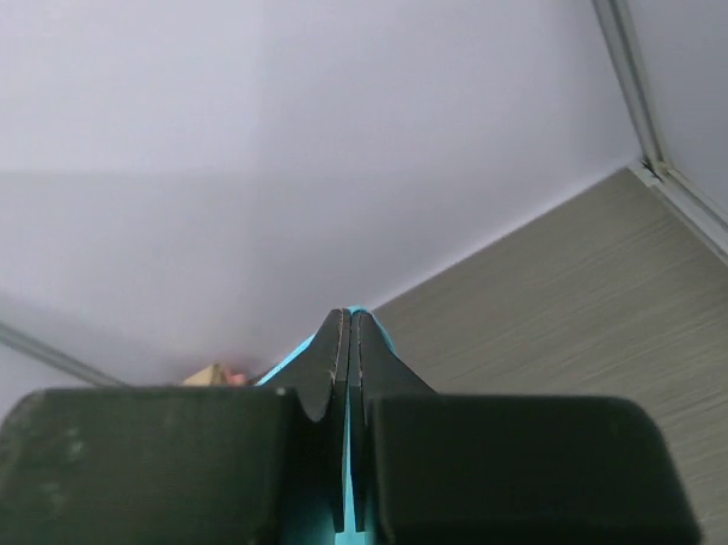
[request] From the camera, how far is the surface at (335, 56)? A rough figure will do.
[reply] ~65 cm
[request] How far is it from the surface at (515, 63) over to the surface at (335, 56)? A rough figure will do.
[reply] ~26 cm
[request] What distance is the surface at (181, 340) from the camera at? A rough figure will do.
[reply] ~102 cm
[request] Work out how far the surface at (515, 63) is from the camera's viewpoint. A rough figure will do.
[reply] ~68 cm
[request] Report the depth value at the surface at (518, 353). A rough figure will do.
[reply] ~73 cm
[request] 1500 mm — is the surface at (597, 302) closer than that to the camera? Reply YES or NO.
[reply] YES
